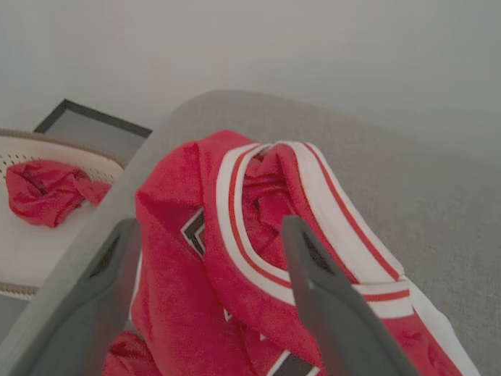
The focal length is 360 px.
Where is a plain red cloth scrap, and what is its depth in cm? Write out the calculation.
Pixel: (48, 189)
Edge pixels: (51, 228), (60, 162)
Size in pixels = sqrt((60 - 51)^2 + (228 - 162)^2) = 67 px
True size ≈ 11.4 cm
Depth = focal length * true size / size in pixels = 360 * 11.4 / 67 = 61.3 cm
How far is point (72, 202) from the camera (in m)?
0.573
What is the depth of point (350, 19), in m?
0.415
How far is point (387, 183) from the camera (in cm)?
33.7
